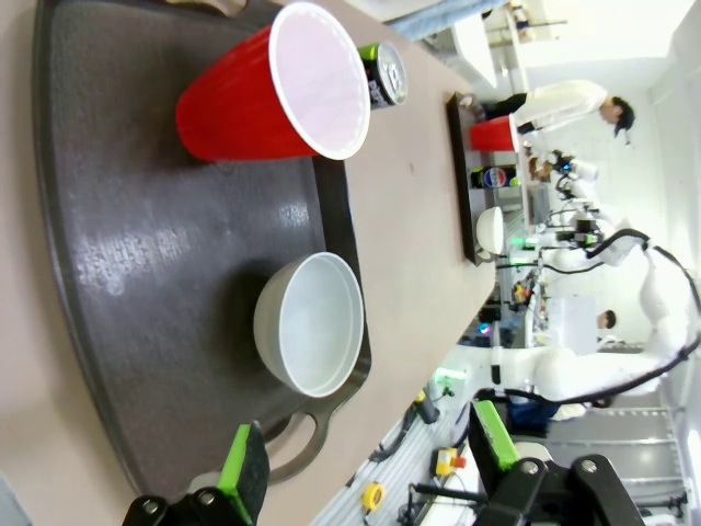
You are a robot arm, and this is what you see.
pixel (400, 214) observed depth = 22 in
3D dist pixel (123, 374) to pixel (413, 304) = 18 in
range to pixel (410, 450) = 38 in
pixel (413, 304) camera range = 24 in
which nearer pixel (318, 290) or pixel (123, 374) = Pixel (123, 374)
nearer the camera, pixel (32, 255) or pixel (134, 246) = Pixel (32, 255)
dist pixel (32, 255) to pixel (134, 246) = 3 in
